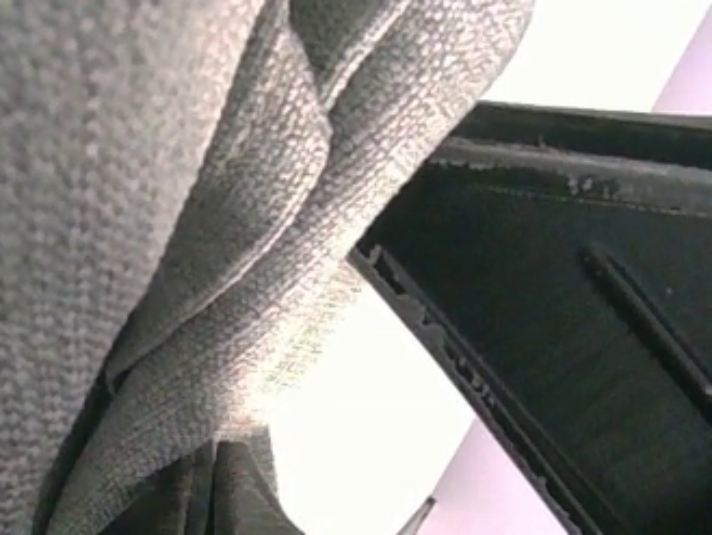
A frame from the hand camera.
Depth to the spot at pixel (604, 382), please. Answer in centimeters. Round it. 13
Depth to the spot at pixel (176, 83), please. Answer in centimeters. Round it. 8
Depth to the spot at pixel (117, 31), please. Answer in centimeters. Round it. 7
